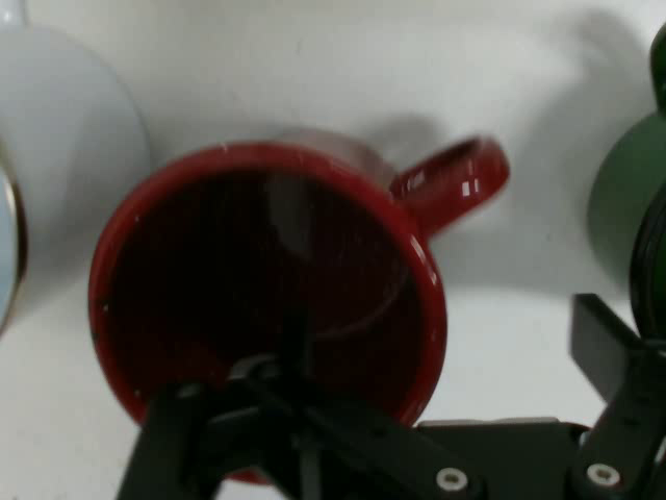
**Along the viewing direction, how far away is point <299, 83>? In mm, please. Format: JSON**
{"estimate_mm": 231}

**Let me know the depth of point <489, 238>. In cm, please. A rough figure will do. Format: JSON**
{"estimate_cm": 24}

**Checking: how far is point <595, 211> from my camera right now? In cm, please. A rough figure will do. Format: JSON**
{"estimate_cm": 22}

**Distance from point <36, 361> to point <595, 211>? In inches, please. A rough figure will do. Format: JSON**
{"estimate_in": 9}

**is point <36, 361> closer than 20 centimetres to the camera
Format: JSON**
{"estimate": false}

